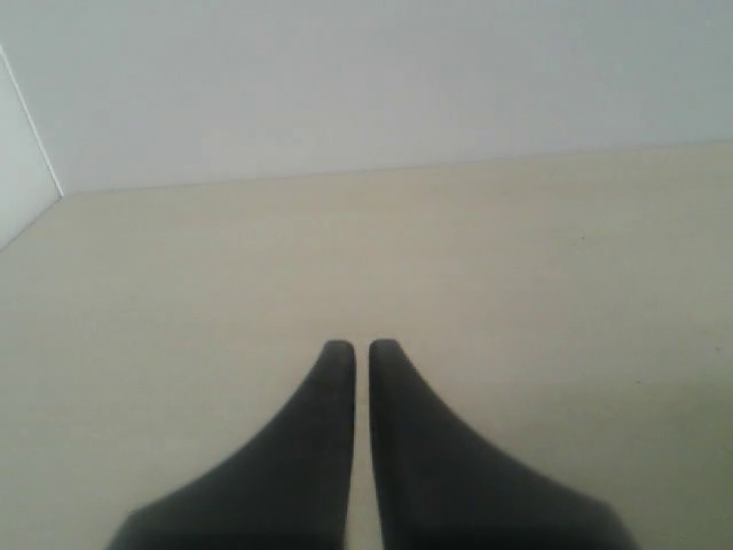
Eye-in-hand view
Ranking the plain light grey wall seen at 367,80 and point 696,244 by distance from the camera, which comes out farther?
plain light grey wall seen at 367,80

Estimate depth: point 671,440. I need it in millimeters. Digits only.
321

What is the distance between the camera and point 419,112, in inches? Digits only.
25.0

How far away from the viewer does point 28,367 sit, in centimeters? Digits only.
42.9

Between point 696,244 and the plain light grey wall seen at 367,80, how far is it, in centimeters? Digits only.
35.7

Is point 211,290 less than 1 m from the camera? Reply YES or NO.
YES.

